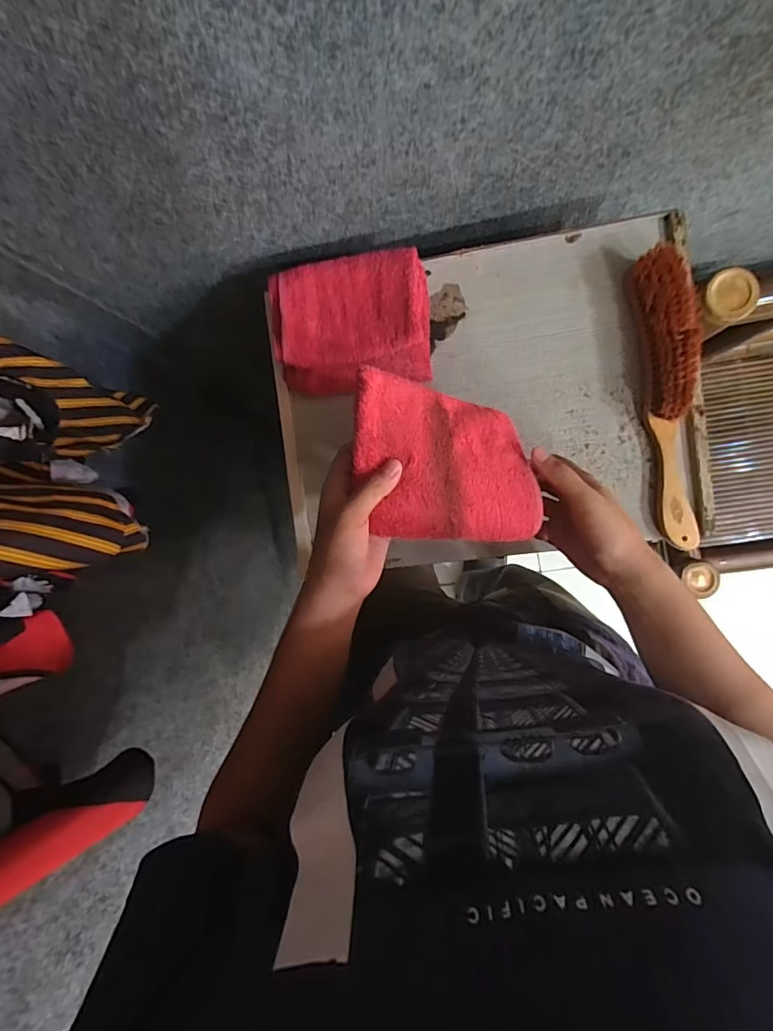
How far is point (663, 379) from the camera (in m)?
0.406
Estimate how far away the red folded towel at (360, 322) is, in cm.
45.6
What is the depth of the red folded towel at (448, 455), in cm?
36.5
